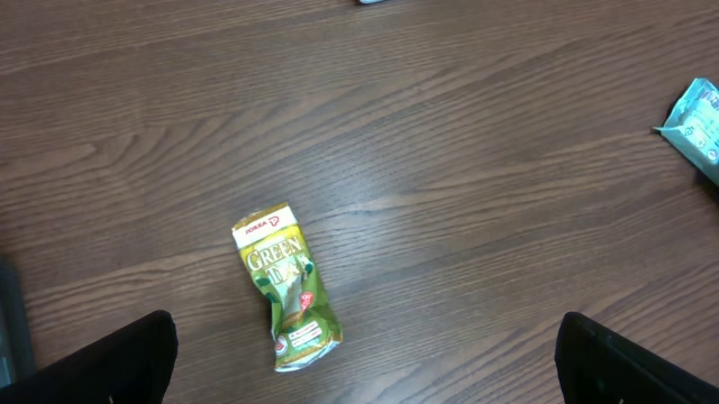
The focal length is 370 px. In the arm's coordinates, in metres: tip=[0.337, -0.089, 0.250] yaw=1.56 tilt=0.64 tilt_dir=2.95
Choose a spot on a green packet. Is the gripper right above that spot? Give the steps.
Green packet: at (267, 236)
Where the gripper would land: (325, 285)
Offset right in the picture ≈ -0.049 m
Offset up in the picture ≈ 0.040 m
Picture right, in the arm's axes = (cos(yaw), sin(yaw)) = (cos(1.56), sin(1.56)) = (0.011, 1.000)
Picture up, in the arm's axes = (-sin(yaw), cos(yaw)) = (-1.000, 0.011)
Move = offset right × picture right + offset up × picture up = -0.049 × (0.011, 1.000) + 0.040 × (-1.000, 0.011) = (-0.041, -0.049) m
Goal = tip + move = (0.337, -0.089) + (-0.041, -0.049) = (0.296, -0.138) m
Length of the move = √((-0.041)² + (-0.049)²) = 0.064 m
Lined up (within 0.02 m)? 0.064 ≥ 0.02, so no
